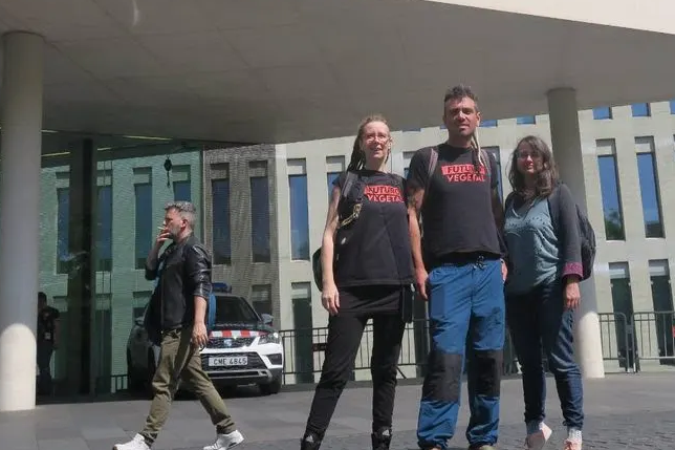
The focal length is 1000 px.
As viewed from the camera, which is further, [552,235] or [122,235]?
[122,235]

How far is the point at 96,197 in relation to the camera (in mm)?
17556

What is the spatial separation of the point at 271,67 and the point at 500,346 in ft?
31.6

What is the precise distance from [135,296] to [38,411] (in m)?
4.90

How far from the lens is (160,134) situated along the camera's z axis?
735 inches

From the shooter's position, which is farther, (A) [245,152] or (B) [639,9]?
(A) [245,152]

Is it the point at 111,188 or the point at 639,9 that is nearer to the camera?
the point at 639,9

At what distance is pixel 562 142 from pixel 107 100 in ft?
24.4

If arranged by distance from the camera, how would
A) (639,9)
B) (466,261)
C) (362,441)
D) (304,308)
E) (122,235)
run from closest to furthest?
1. (466,261)
2. (362,441)
3. (639,9)
4. (122,235)
5. (304,308)

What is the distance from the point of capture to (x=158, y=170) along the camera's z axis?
18.2 meters

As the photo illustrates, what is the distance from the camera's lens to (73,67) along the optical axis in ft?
47.0

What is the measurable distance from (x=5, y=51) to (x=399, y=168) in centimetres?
2292

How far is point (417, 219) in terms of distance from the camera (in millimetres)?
5605

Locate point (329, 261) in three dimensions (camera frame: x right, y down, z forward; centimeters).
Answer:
(-4, 20, 544)

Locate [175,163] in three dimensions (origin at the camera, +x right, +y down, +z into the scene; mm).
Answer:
(-2924, -1133, 18541)

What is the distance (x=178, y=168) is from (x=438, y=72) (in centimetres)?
580

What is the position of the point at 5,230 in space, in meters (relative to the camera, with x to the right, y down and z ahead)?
(-4.12, 0.05, 13.00)

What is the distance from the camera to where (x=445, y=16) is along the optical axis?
484 inches

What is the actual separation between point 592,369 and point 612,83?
4676mm

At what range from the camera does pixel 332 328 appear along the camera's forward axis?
18.1 feet

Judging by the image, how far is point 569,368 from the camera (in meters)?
5.74

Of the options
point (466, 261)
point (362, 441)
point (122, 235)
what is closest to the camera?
point (466, 261)

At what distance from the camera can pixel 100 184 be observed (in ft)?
58.2
